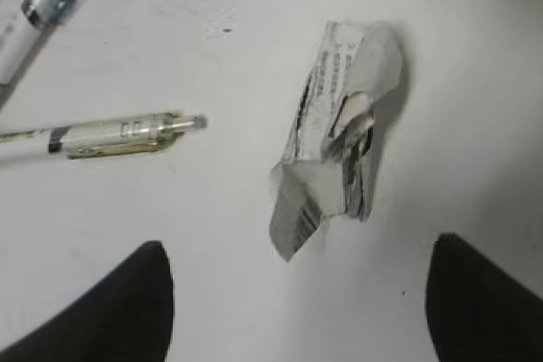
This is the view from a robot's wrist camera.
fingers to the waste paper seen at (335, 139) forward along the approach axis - 6 centimetres.
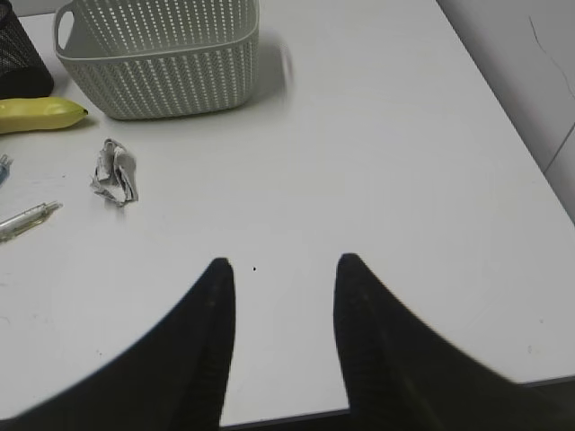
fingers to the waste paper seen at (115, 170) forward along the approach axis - 31 centimetres.
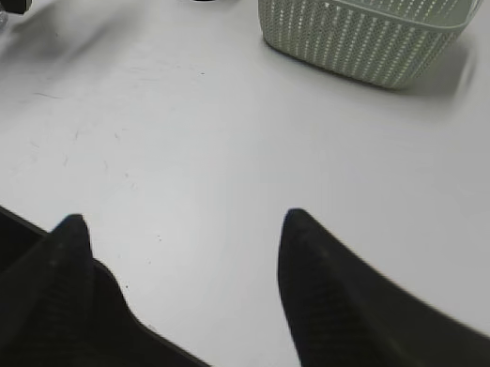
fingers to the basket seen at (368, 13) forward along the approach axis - 32 centimetres.
